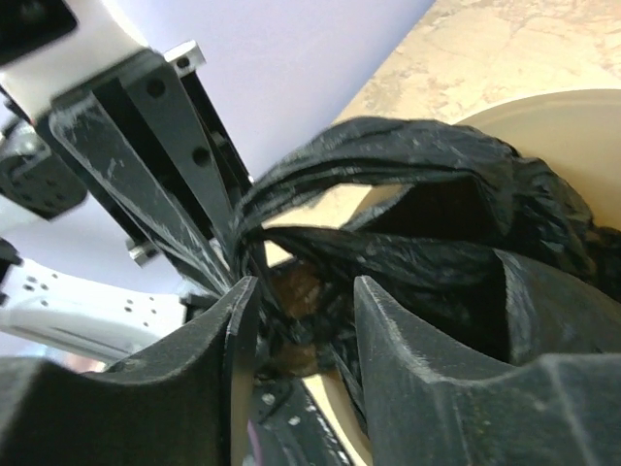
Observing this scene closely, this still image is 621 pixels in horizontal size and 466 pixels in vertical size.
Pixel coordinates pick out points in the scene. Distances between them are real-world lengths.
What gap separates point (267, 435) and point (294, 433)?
43 millimetres

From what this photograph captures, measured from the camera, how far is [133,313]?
0.494 meters

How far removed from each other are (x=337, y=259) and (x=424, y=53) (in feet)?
2.189

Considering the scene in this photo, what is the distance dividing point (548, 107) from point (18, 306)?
0.503 metres

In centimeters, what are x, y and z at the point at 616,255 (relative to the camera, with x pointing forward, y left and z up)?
(27.8, -20.4, -1.5)

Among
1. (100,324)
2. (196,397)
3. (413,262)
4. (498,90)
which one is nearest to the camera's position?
(196,397)

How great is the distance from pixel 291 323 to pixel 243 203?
0.194 feet

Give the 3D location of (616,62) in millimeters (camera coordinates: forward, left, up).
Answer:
(497, -363, 202)

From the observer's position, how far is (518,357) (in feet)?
0.478

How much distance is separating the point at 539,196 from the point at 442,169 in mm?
64

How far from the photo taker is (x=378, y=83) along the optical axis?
778 mm

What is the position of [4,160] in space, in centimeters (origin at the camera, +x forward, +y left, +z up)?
(27.1, 19.9, 4.7)

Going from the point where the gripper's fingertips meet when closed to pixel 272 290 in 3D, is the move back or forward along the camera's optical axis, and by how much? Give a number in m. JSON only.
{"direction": "forward", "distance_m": 0.040}

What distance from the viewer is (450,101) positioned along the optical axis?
0.640m

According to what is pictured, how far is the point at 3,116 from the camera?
0.587 meters

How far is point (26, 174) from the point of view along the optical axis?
276 mm

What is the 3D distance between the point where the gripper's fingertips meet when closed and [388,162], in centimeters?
5.7

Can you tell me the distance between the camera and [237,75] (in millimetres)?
722

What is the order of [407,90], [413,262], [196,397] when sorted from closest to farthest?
[196,397] → [413,262] → [407,90]

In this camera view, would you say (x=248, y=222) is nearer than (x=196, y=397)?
No

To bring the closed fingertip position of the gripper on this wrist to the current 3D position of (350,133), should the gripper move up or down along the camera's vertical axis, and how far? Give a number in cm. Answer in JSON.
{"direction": "up", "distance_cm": 5.9}

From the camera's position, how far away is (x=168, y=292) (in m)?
0.859

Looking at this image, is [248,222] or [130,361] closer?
[130,361]

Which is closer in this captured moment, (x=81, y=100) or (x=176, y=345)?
(x=176, y=345)

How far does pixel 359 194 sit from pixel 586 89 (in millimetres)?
442

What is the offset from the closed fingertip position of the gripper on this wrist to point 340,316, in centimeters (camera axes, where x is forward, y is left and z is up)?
(4.7, -1.5, -2.1)

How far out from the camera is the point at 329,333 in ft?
0.656
